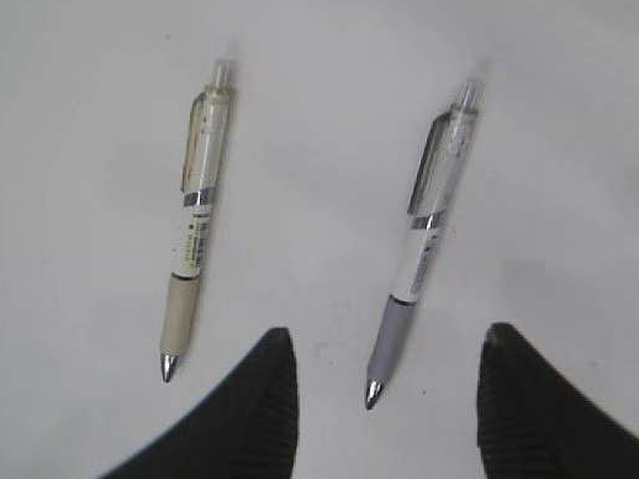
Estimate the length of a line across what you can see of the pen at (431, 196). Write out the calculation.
Physical size ~ 14.7 cm
Endpoints: (368, 409), (466, 81)
Apparent size = sqrt((466 - 368)**2 + (409 - 81)**2) = 342 px
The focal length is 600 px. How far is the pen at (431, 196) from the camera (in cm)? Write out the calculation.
Distance = focal length * physical size / apparent size = 600 * 14.7 / 342 = 25.8 cm
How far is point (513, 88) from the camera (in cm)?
23.5
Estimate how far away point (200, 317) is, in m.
0.281
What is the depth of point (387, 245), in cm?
25.7
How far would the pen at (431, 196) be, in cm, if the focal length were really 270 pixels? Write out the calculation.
Distance = focal length * physical size / apparent size = 270 * 14.7 / 342 = 11.6 cm
